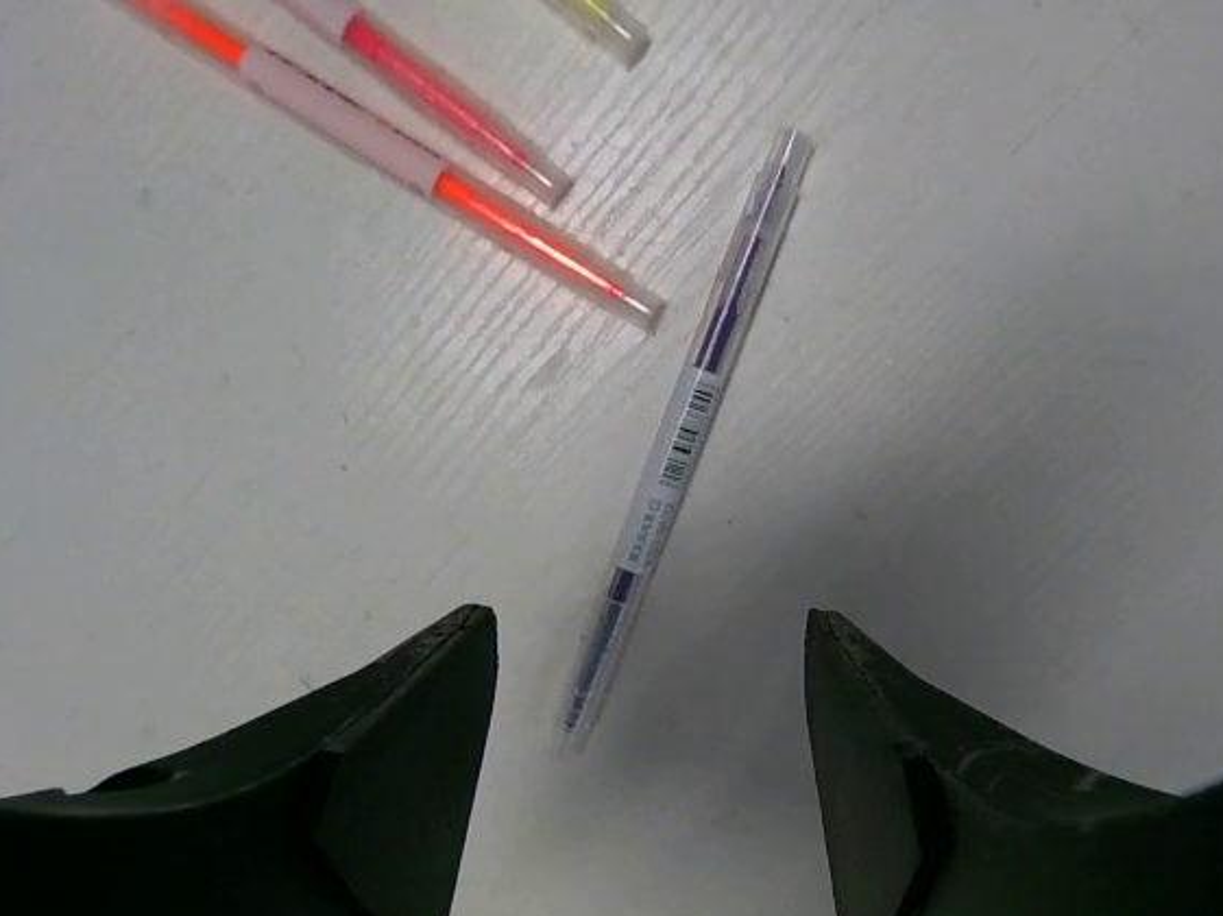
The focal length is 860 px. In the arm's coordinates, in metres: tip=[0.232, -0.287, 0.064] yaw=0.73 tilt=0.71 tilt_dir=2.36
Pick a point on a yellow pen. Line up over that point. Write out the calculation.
Yellow pen: pixel (633, 44)
Going straight down, the gripper lands at: (668, 562)
Gap right in the image ≈ -0.006 m
Gap up in the image ≈ 0.113 m
Image right, in the arm's axes = (cos(yaw), sin(yaw)) = (cos(0.73), sin(0.73)) = (0.745, 0.667)
Image up, in the arm's axes = (-sin(yaw), cos(yaw)) = (-0.667, 0.745)
Move = gap right × image right + gap up × image up = -0.006 × (0.745, 0.667) + 0.113 × (-0.667, 0.745) = (-0.080, 0.080) m
Goal = tip + move = (0.232, -0.287) + (-0.080, 0.080) = (0.152, -0.207) m
Length of the move = √((-0.080)² + 0.080²) = 0.113 m
Lined up before moving (within 0.02 m)? 0.113 ≥ 0.02, so no
